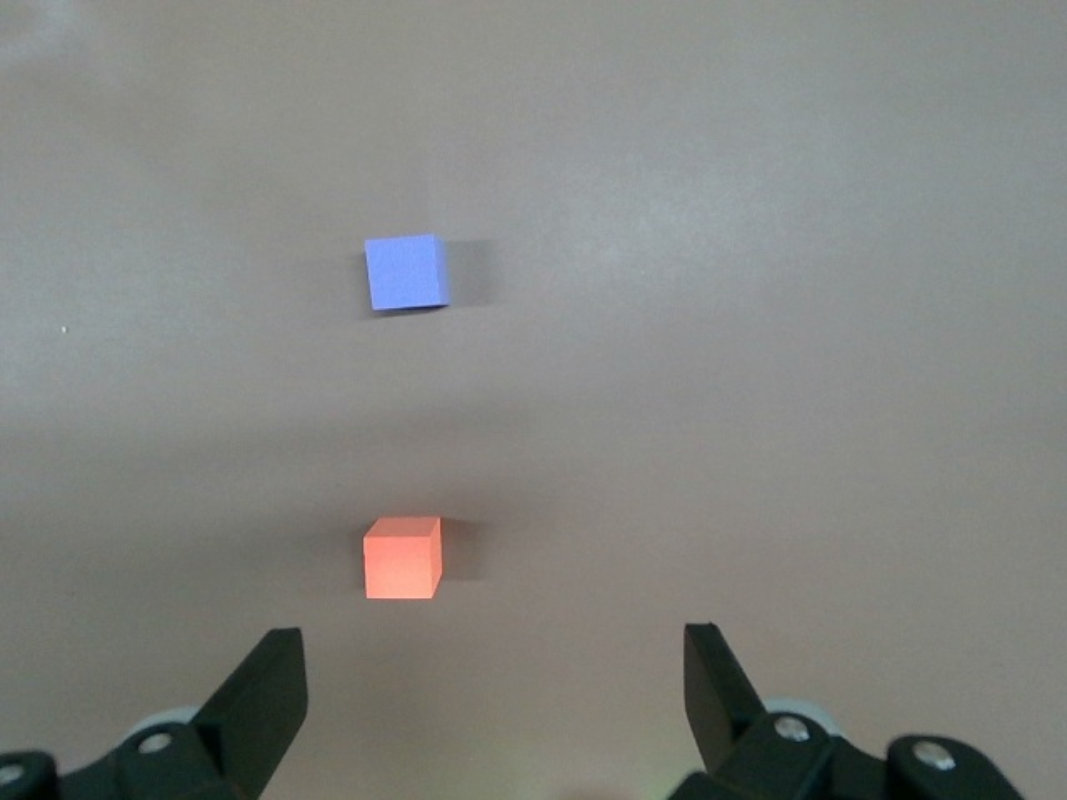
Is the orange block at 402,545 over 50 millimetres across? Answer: yes
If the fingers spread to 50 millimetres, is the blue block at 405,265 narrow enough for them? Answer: no
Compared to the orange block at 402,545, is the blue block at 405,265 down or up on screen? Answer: up
